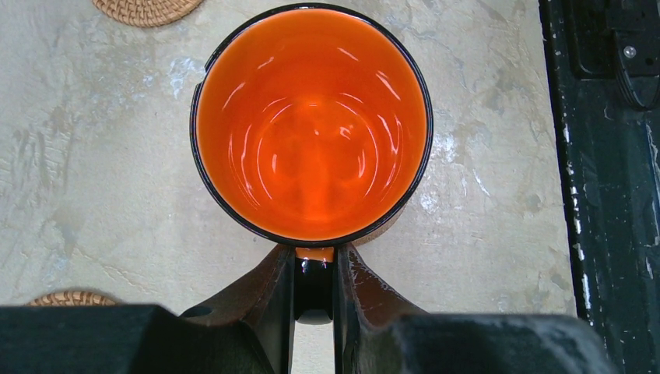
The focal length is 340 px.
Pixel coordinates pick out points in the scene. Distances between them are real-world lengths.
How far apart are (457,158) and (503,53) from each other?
3.81 inches

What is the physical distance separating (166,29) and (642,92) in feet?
1.188

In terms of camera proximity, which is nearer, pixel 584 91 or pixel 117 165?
pixel 117 165

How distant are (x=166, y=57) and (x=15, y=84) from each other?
0.106 meters

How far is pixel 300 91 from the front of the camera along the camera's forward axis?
151 mm

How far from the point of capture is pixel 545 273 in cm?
23.6

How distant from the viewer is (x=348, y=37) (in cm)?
13.0

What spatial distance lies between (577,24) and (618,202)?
5.56 inches

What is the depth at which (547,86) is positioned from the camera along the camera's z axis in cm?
26.0

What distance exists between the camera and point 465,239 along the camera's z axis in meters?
0.237

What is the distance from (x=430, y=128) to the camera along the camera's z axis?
4.79 inches

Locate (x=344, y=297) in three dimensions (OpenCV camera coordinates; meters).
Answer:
(0.002, 0.027, 0.084)

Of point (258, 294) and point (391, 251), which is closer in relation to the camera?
point (258, 294)

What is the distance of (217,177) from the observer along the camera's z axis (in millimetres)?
120

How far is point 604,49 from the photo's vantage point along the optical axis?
0.256 metres

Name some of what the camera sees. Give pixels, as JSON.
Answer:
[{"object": "woven coaster", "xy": [144, 8]}]

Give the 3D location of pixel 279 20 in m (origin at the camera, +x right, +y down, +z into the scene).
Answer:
(-0.020, -0.063, 0.123)

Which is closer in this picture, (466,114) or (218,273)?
(218,273)
